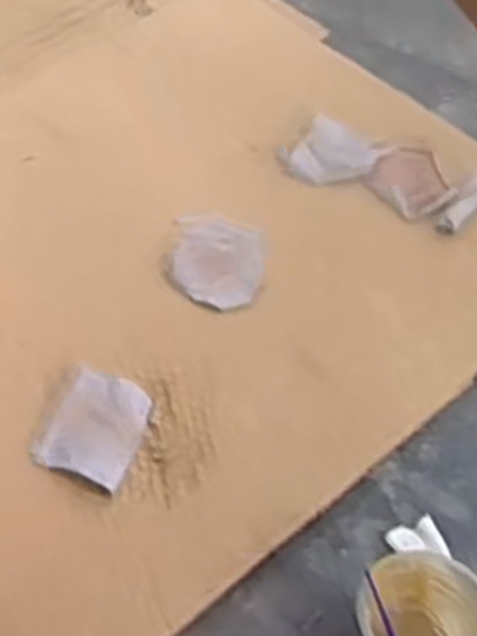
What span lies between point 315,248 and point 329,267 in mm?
32

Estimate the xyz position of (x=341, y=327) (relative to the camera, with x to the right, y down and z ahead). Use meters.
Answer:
(0.117, 0.010, 1.220)

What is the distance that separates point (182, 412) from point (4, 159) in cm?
44.4

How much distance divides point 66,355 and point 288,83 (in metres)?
0.54

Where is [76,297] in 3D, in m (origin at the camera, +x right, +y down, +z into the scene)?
(-0.187, -0.023, 1.205)

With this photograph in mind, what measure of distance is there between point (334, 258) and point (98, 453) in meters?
0.40

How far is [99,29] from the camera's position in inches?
59.61

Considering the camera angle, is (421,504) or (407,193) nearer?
(421,504)

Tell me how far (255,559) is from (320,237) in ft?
1.43

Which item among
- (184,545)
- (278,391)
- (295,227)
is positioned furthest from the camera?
(295,227)

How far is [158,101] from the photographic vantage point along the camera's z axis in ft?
4.69

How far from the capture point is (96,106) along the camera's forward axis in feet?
4.64

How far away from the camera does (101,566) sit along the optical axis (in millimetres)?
998

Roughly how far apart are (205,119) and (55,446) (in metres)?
0.55

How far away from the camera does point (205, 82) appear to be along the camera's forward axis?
57.44 inches

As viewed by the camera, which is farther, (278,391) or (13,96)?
(13,96)

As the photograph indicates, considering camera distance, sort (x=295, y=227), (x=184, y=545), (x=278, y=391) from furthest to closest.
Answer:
(x=295, y=227) > (x=278, y=391) > (x=184, y=545)

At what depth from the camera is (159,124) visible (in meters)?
1.40

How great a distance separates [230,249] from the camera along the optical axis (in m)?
1.27

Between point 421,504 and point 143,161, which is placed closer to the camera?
point 421,504

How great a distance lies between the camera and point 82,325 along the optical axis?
118.0 centimetres

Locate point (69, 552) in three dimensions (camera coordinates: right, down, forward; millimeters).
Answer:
(-160, 222, 1005)

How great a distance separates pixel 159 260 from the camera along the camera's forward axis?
1.25m
